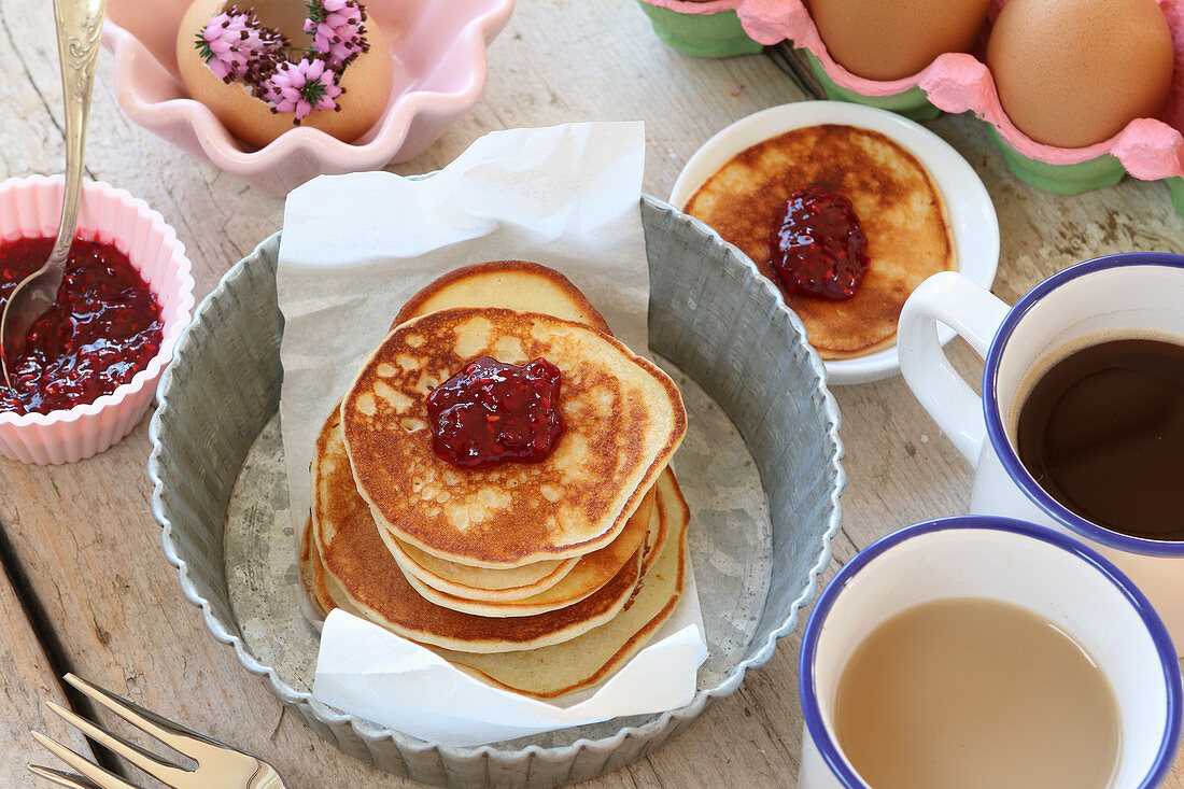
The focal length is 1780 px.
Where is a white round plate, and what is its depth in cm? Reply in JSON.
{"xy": [907, 136], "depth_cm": 60.9}
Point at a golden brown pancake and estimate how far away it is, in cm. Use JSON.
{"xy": [592, 644], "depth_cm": 51.8}
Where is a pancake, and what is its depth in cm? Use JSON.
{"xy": [509, 493], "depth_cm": 51.0}
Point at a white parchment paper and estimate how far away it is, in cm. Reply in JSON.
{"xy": [356, 313], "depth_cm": 56.1}
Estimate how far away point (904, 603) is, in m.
0.460
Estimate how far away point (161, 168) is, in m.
0.619
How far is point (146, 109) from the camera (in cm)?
56.5
